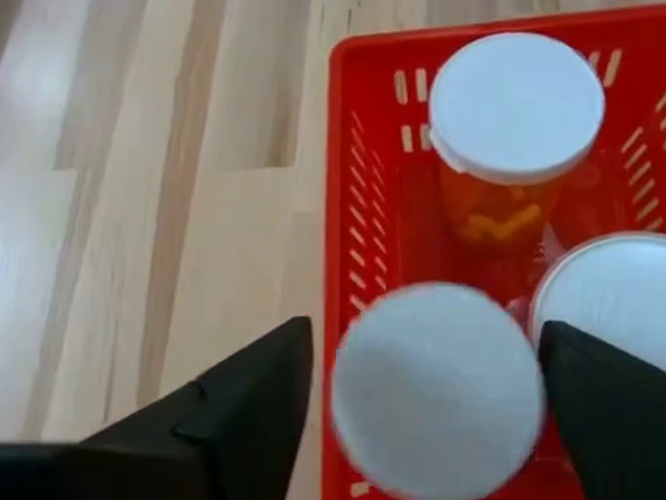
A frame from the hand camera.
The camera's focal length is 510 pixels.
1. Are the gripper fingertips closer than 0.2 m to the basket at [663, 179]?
Yes.
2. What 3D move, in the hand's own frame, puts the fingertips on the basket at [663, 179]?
Right 0.077 m; up 0.025 m; forward 0.062 m.
